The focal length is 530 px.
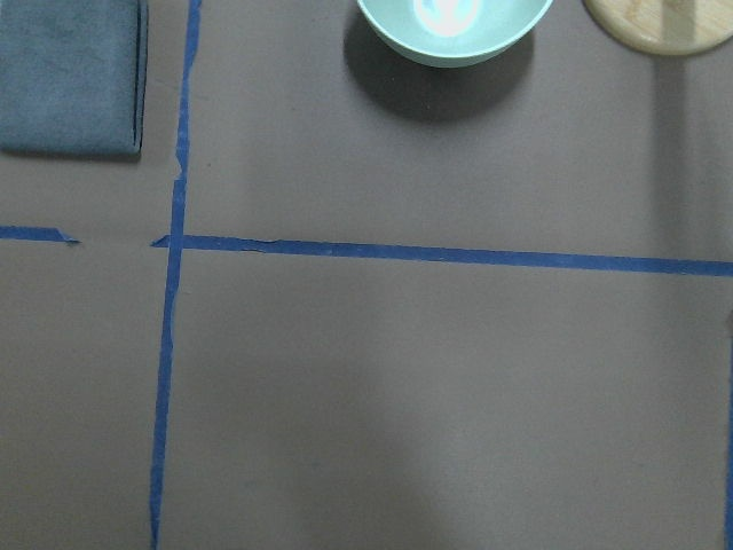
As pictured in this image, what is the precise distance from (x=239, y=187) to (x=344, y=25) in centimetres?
14.0

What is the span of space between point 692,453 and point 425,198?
0.255 meters

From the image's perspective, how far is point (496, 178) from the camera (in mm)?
377

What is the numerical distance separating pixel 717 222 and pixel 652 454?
0.167 m

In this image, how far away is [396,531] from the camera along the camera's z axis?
0.373 metres

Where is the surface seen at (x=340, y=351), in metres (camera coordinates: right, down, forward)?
(-0.020, 0.056, 0.379)

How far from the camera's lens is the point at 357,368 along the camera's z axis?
37.8 centimetres

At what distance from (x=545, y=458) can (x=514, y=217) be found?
0.171 meters

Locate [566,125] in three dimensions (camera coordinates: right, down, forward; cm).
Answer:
(14.0, -10.5, 37.5)

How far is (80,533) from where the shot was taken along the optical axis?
38.5cm

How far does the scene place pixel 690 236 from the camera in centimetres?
36.8

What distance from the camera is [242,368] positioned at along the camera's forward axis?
382 mm

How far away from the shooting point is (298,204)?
38.4 cm

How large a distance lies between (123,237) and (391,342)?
8.30 inches

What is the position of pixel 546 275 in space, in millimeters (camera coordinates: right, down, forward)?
(126, 2, 373)

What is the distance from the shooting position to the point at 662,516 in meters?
0.364

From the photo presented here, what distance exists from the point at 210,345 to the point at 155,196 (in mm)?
117

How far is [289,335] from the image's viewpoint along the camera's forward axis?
38.1 centimetres
